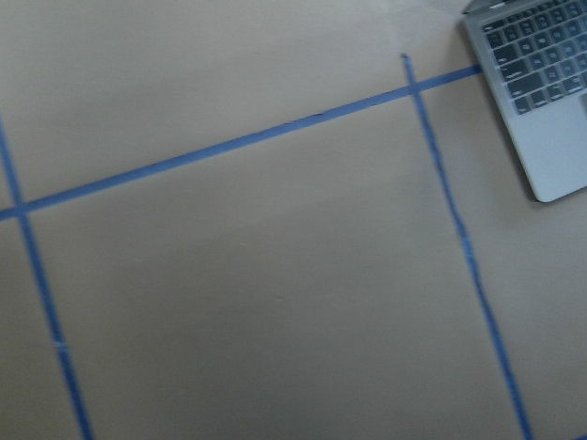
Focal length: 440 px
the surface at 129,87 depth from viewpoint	17 inches
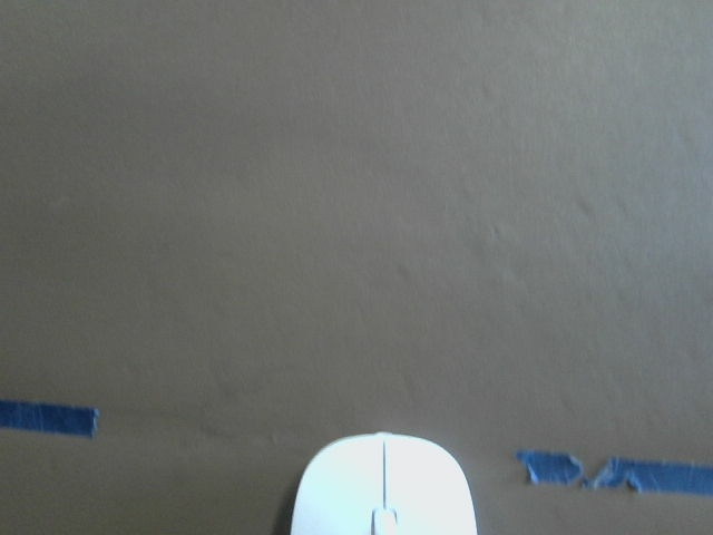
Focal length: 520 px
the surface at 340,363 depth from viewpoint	7 inches
